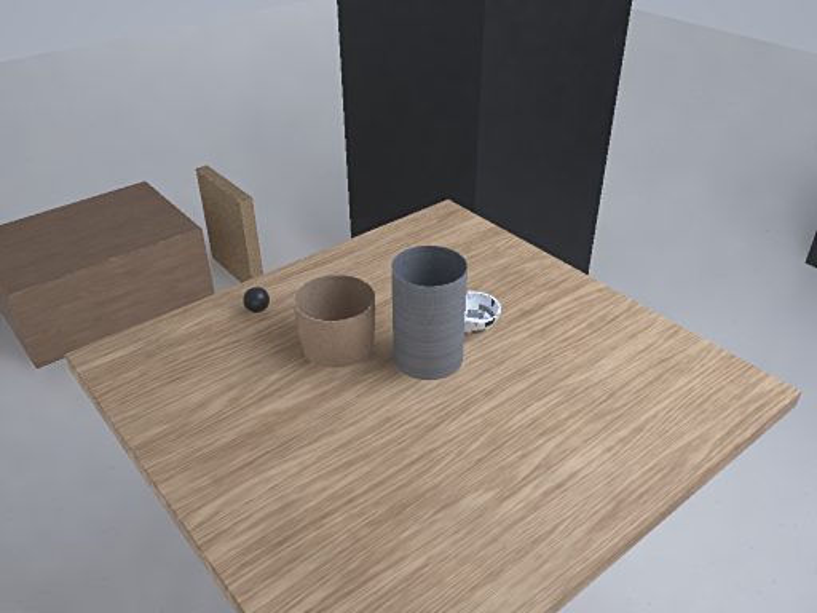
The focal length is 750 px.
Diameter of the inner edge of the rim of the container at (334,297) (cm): 10.9
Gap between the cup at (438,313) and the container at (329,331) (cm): 2.7
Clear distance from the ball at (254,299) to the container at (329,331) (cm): 8.1
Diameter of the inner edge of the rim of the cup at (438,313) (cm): 9.6
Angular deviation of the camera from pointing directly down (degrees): 54
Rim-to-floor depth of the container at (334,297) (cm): 8.0
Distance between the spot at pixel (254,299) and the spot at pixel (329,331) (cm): 18.1
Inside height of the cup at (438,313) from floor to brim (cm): 15.0
